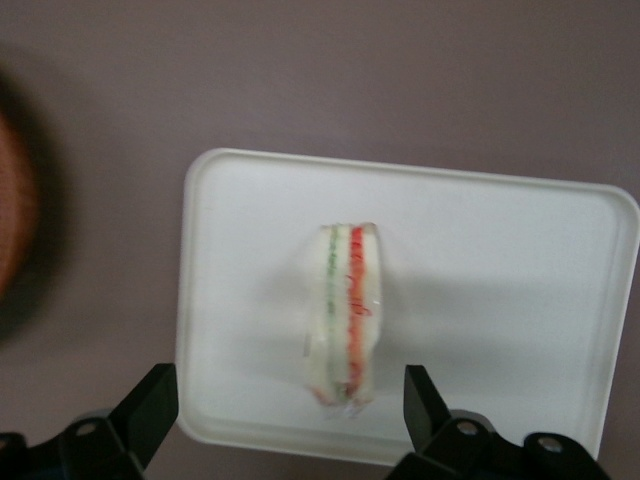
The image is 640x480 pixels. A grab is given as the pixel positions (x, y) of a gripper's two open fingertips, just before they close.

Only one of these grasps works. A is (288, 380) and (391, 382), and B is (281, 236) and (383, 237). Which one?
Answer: A

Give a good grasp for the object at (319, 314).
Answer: [[296, 365], [382, 367]]

